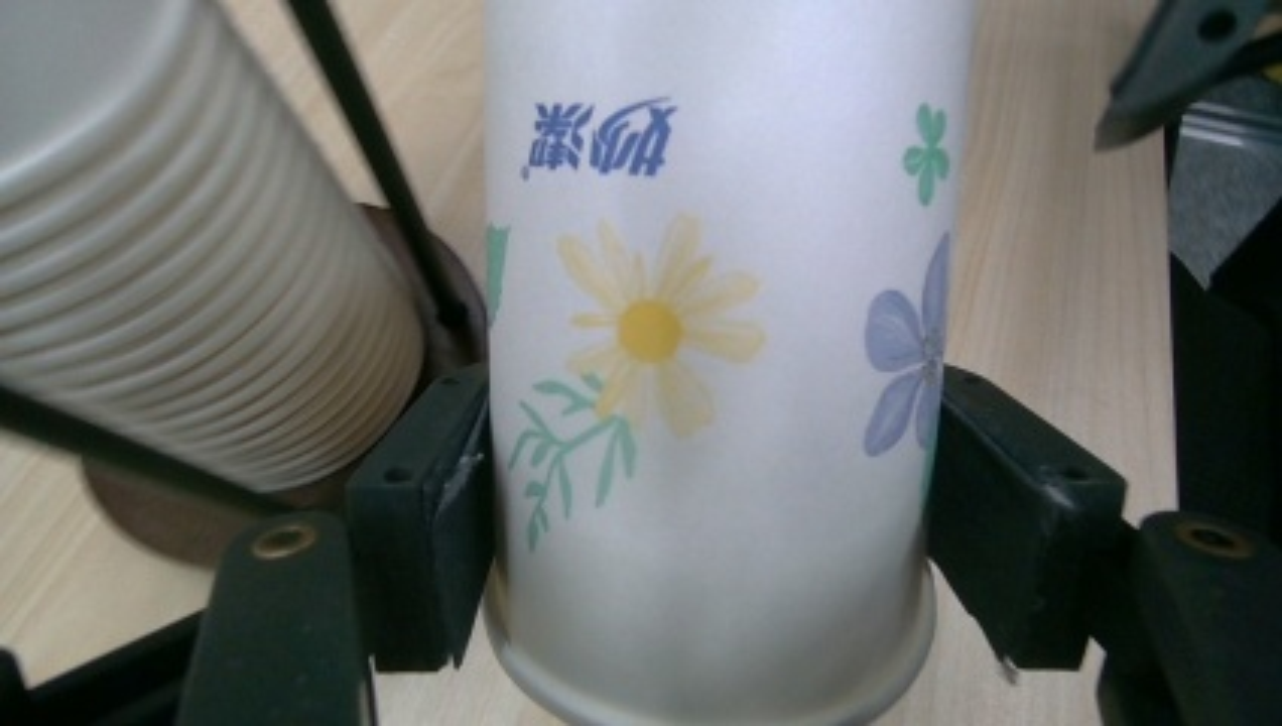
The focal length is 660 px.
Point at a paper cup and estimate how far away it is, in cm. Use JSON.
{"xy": [724, 134], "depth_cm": 5.2}
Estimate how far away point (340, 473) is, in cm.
16.0
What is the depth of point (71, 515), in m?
0.17
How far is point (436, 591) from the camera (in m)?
0.06
